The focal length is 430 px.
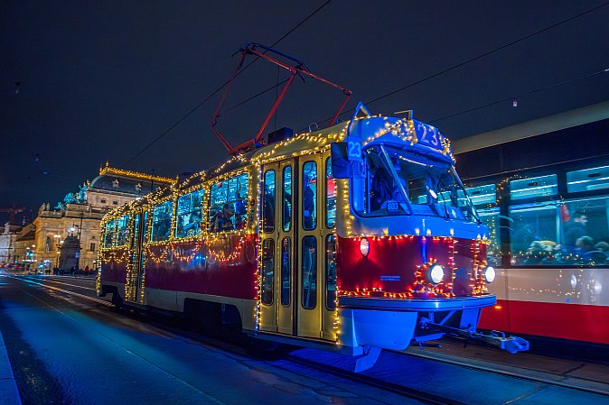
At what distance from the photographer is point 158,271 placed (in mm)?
10265

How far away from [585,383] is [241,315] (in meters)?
5.07

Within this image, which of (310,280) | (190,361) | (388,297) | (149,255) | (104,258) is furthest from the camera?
(104,258)

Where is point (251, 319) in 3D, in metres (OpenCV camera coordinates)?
(-0.81, 1.82, 6.69)

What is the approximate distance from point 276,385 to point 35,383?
3236 mm

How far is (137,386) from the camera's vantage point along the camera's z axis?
578 cm

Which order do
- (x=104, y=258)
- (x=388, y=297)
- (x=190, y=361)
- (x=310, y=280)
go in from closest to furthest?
(x=388, y=297), (x=310, y=280), (x=190, y=361), (x=104, y=258)

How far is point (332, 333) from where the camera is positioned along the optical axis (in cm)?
552

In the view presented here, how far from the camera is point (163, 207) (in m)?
10.7

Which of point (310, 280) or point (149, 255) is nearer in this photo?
point (310, 280)

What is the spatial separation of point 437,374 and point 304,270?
2544mm

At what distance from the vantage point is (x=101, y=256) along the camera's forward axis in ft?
52.0

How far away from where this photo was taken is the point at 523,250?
289 inches

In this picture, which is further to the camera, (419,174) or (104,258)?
(104,258)

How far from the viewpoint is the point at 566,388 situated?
5.53 metres

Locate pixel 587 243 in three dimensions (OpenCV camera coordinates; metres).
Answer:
(4.50, 0.66, 6.57)

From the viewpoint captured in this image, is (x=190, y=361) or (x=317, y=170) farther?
(x=190, y=361)

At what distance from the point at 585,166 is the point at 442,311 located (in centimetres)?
387

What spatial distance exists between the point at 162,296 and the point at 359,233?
6339 mm

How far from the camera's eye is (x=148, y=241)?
11.3m

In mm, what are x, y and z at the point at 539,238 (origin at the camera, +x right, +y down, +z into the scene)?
(4043, 620, 7147)

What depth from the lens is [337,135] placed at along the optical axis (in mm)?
5853

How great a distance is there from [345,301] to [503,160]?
14.8 feet
